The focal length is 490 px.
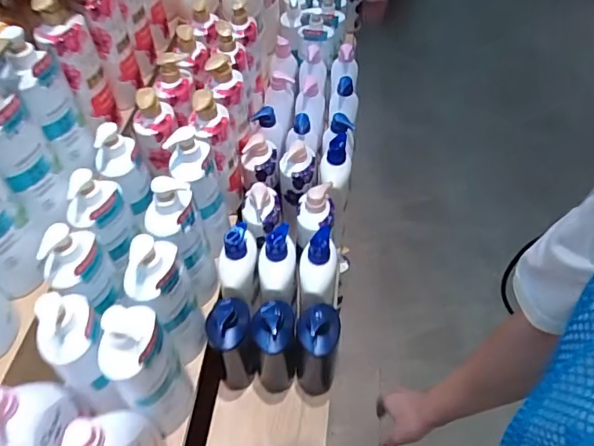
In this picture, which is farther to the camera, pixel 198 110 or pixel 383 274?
pixel 383 274

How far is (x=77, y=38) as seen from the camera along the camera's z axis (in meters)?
0.769

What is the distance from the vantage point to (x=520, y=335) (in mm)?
541

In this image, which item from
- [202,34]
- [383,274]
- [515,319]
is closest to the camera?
[515,319]

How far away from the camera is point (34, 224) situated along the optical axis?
26.29 inches

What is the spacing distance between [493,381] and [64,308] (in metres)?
0.515

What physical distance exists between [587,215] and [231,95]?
26.31 inches

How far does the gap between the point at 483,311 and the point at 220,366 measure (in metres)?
1.169

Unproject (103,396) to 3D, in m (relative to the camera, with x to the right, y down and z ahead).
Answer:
(-0.263, 0.236, 0.665)

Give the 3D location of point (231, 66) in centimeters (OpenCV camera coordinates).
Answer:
(-12.4, -29.8, 93.8)

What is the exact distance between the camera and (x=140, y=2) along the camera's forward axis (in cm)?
99.4

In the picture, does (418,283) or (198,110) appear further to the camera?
(418,283)

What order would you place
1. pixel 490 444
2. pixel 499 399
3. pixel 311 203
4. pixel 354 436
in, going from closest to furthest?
1. pixel 499 399
2. pixel 311 203
3. pixel 490 444
4. pixel 354 436

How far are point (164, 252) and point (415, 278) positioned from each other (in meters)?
1.891

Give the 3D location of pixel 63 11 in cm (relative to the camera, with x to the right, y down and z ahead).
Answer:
(-35.2, -31.8, 73.7)

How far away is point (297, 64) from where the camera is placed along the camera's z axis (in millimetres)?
1311

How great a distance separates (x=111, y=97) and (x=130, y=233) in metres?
0.255

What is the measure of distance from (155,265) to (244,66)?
52.5 centimetres

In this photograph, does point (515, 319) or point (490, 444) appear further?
point (490, 444)

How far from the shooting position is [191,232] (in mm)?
731

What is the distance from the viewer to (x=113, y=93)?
0.898 meters

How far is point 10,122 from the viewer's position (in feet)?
2.019

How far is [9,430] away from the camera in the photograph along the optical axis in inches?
22.07
